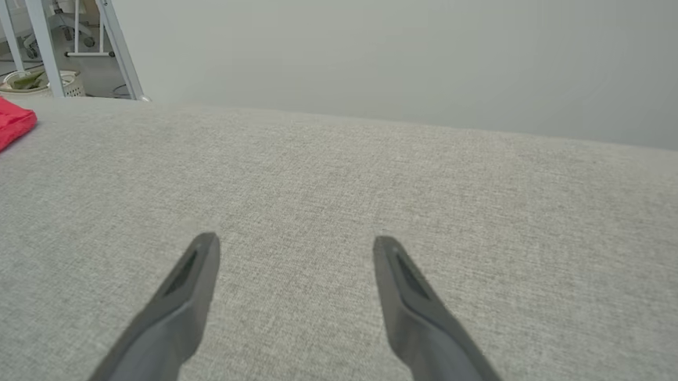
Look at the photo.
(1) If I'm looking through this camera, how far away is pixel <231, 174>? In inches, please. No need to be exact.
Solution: Approx. 10 inches.
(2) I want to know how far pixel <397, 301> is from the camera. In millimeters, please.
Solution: Approx. 86 millimeters.
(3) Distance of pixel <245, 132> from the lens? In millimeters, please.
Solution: Approx. 314 millimeters.
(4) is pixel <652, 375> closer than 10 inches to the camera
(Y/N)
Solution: Y.
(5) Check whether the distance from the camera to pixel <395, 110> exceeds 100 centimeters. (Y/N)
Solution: N.
